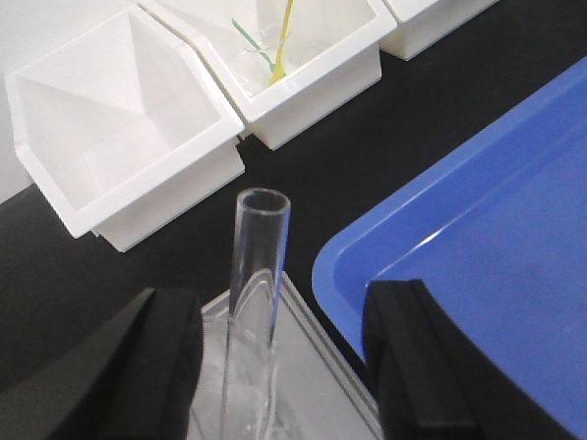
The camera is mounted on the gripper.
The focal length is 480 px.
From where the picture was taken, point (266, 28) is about 54.4 centimeters away.
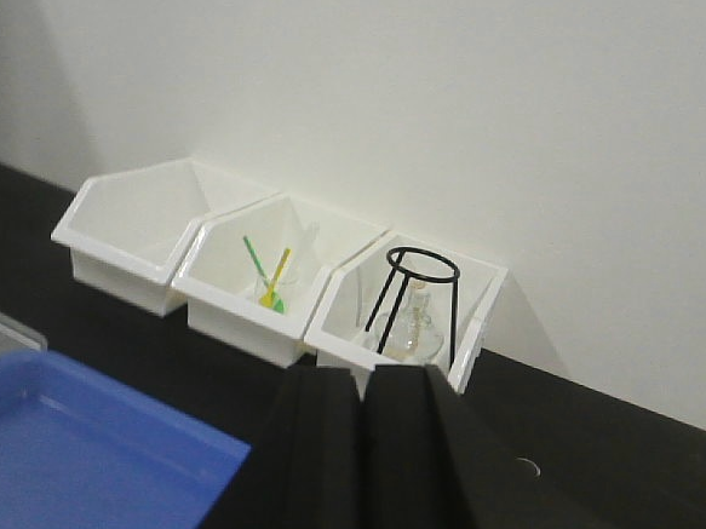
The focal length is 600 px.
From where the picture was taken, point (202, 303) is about 63.1 centimeters away.
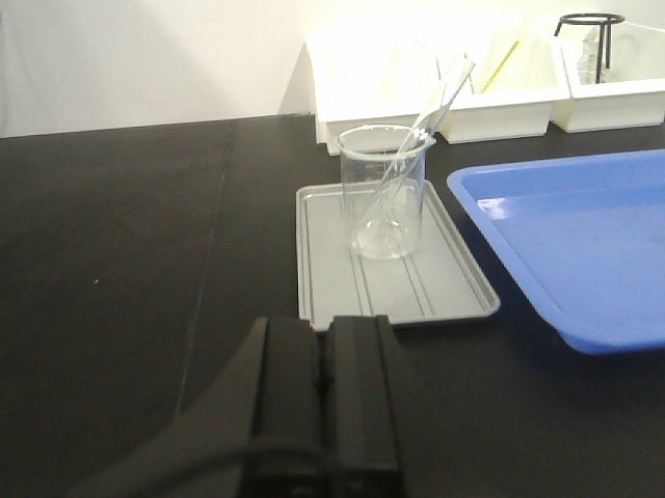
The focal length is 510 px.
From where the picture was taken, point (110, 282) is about 44.4 centimeters away.
